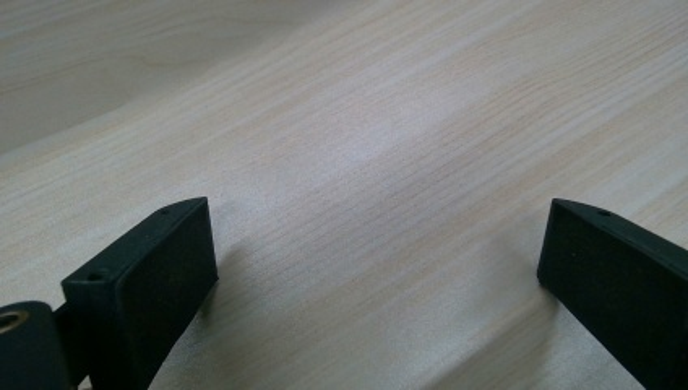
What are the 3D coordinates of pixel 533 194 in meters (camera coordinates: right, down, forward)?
(0.078, -0.001, 0.145)

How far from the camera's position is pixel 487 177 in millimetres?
148

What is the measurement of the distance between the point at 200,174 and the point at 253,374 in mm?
80

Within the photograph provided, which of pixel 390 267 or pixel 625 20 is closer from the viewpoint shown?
pixel 390 267

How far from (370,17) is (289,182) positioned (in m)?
0.102

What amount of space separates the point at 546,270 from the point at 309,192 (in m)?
0.088

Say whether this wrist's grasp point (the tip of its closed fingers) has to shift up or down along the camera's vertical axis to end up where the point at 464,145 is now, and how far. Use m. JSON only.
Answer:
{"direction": "up", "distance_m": 0.029}

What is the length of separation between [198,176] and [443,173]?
0.103 m

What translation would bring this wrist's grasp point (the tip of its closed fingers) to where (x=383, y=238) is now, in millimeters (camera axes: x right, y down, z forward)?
(6, 9, 23)

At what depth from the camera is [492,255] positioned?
0.133m

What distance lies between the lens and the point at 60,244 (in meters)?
0.132

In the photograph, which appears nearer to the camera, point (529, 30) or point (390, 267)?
point (390, 267)

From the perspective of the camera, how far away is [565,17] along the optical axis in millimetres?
187

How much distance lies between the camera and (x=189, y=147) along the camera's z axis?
152 millimetres

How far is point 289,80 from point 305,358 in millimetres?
118

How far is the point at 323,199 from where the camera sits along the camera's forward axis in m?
0.143

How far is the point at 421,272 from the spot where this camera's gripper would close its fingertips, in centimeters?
3.3

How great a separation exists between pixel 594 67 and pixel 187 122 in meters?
0.196

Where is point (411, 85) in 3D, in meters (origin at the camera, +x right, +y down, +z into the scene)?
(0.031, -0.051, 0.164)

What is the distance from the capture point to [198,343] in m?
0.097

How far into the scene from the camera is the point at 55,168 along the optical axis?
5.78 inches

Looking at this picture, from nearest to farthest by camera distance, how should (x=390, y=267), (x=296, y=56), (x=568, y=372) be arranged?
(x=568, y=372) → (x=390, y=267) → (x=296, y=56)

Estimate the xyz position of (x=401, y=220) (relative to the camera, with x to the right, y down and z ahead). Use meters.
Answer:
(0.023, 0.010, 0.140)

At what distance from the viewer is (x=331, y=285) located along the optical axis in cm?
12.8

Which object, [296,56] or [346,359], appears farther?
[296,56]

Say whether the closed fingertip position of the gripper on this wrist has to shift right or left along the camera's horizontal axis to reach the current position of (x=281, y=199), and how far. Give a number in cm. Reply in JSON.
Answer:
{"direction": "left", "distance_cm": 3.5}

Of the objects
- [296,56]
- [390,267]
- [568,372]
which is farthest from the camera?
[296,56]
